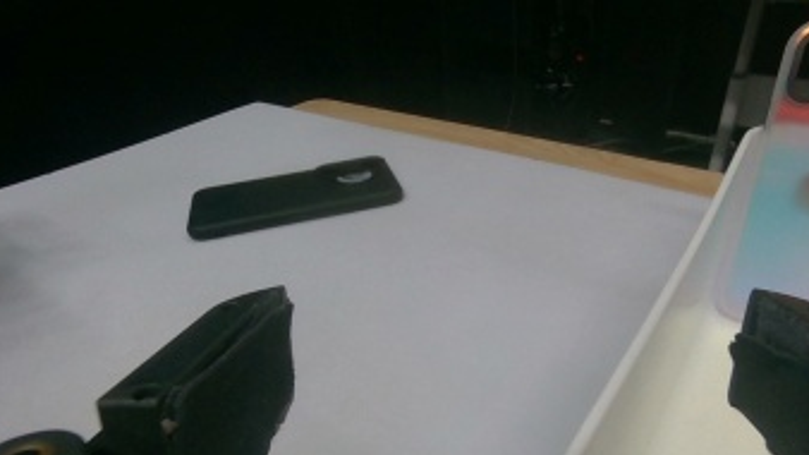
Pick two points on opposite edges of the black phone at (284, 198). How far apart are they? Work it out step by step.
True size ≈ 16.0 cm
Endpoints: (189, 218), (393, 177)
Size in the image = √((393 - 189)² + (218 - 177)²) = 208 px
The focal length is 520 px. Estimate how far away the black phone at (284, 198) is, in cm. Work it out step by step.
Distance from the camera = focal length · true size / size in the image = 520 · 16.0 / 208 = 40.0 cm
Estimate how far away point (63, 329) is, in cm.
30.8
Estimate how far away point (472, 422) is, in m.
0.24
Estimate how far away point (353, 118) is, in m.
0.65
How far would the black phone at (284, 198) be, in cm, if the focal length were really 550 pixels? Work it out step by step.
Distance from the camera = focal length · true size / size in the image = 550 · 16.0 / 208 = 42.3 cm
